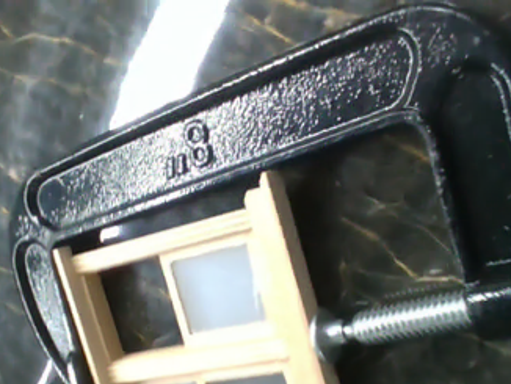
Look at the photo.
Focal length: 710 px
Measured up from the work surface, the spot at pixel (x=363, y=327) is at 17 mm.
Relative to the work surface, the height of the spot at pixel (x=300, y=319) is 18 mm.
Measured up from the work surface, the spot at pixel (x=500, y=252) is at 15 mm.
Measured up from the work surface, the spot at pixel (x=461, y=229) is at 20 mm.
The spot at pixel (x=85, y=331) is 18 mm above the work surface.
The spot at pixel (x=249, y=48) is 0 mm above the work surface.
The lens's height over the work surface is 285 mm.
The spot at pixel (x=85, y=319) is 16 mm above the work surface.
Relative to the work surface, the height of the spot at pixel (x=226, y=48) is 0 mm.
